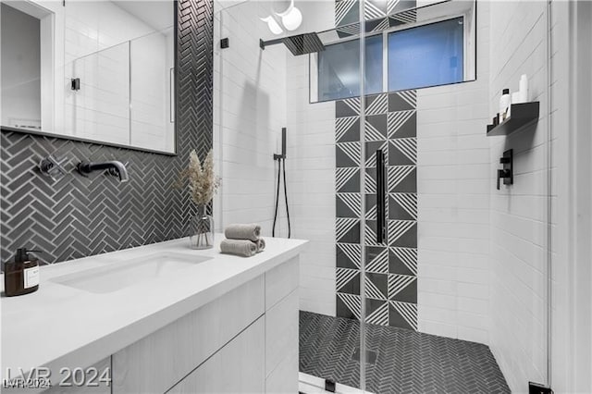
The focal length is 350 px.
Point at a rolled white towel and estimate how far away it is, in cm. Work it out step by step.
Pixel: (239, 247)
Endpoints: (220, 245), (256, 249)
Size in the image = √((256 - 220)² + (249 - 245)²) = 36 px
True size ≈ 14.6 cm
Depth = focal length × true size / size in the image = 350 × 14.6 / 36 = 141.9 cm
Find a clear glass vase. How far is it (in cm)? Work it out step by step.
Pixel: (201, 229)
Endpoints: (201, 248), (202, 205)
Size in the image = √((202 - 201)² + (248 - 205)²) = 43 px
True size ≈ 19.3 cm
Depth = focal length × true size / size in the image = 350 × 19.3 / 43 = 157.1 cm
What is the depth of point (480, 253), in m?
2.310
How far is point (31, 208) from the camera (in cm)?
119.4
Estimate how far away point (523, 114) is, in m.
1.513
